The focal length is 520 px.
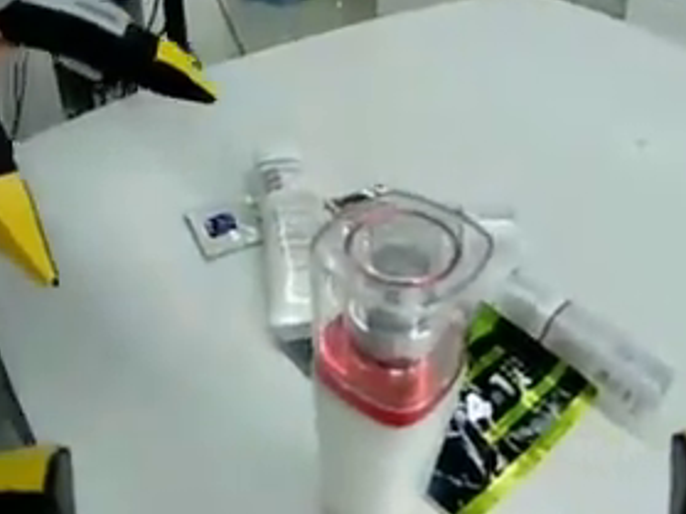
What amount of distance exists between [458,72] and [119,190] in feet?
1.409

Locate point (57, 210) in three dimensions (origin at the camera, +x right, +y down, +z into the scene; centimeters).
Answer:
(-24.8, -3.6, 40.0)

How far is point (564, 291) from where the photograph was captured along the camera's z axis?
33.2 centimetres

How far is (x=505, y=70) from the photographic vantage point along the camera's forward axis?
62.4 centimetres

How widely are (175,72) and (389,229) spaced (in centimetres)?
19.2

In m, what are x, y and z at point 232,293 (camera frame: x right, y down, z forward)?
(-0.073, 0.025, 0.334)

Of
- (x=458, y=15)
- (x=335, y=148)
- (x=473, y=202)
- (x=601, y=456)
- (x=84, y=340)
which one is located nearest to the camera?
(x=601, y=456)

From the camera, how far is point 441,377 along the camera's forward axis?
138mm

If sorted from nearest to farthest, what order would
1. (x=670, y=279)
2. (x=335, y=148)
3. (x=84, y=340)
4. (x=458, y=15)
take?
1. (x=84, y=340)
2. (x=670, y=279)
3. (x=335, y=148)
4. (x=458, y=15)

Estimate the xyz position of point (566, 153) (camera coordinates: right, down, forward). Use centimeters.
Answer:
(21.9, -9.9, 46.6)

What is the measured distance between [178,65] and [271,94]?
12.03 inches

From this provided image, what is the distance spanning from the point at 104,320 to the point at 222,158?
0.200 metres

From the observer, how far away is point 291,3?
3249 mm

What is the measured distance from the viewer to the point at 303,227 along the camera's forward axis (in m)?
0.345

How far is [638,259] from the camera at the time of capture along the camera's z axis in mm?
353

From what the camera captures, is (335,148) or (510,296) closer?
(510,296)

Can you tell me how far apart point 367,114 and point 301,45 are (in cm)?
23.2

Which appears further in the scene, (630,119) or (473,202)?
(630,119)

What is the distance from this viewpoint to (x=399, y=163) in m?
0.449

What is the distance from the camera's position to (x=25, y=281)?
1.104ft

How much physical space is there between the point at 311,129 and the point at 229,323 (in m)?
0.249

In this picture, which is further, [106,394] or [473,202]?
[473,202]

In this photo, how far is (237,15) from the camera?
3071 mm
